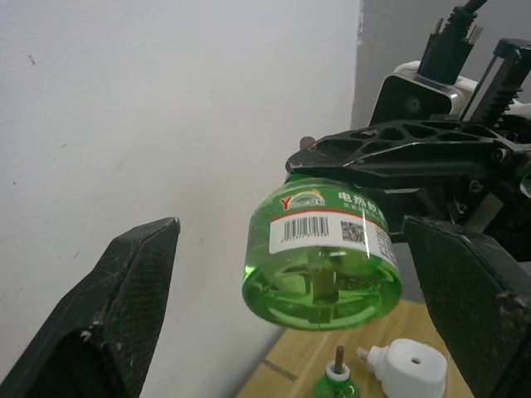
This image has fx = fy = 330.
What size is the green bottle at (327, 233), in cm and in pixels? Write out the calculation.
Actual size ≈ 4.6 cm
Opposite edges: (316, 329), (334, 181)
Size in the image = √((334 − 316)² + (329 − 181)²) = 149 px
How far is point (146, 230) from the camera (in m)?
0.086
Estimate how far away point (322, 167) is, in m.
0.098
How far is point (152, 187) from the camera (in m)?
0.266
